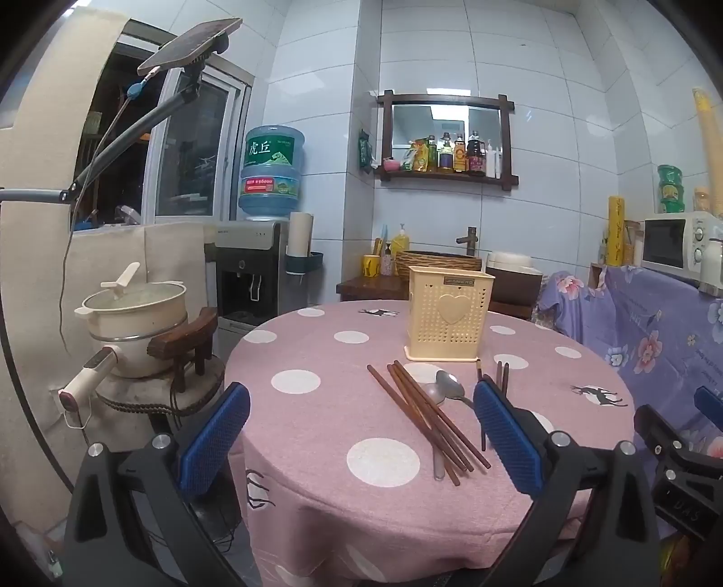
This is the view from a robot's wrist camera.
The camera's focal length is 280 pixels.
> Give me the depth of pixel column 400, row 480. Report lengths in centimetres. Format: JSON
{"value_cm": 21.2}
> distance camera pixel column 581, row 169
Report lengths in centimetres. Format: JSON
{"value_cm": 103.9}
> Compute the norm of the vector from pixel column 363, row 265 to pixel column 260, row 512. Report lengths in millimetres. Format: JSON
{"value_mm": 1247}
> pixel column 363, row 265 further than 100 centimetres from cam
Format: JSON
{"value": true}
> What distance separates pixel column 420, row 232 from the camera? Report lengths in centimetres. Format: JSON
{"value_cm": 144.2}
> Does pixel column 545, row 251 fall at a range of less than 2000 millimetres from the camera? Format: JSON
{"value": true}
